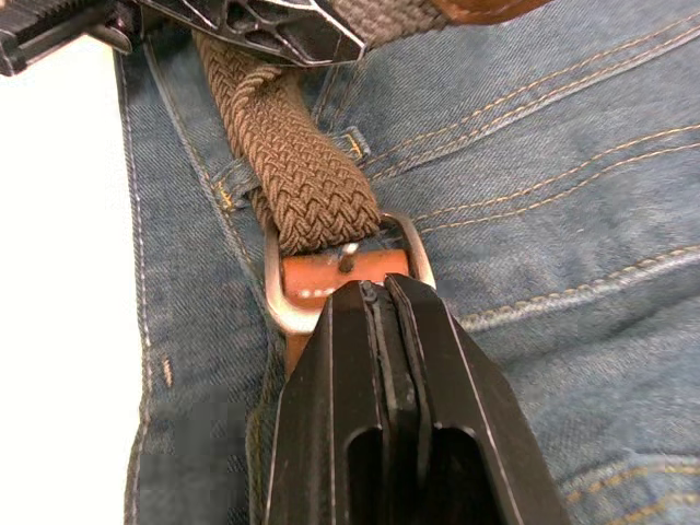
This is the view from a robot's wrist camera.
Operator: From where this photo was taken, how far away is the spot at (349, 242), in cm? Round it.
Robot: 11cm
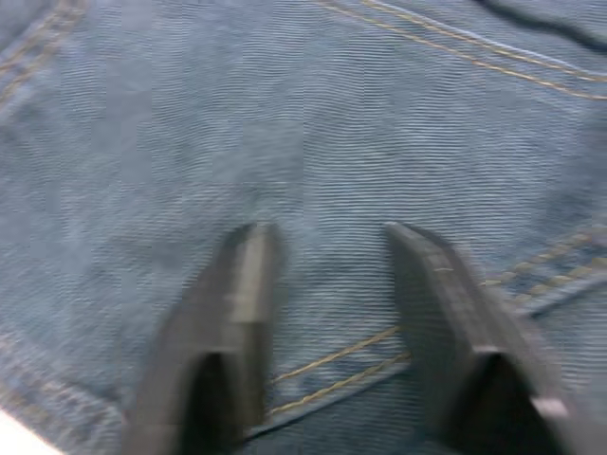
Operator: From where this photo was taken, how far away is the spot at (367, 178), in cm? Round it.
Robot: 10cm
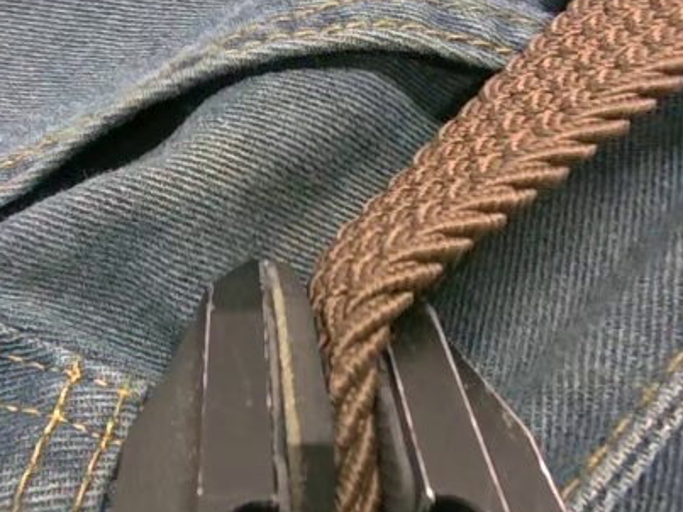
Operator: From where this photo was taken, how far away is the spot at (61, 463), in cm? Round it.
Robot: 8cm
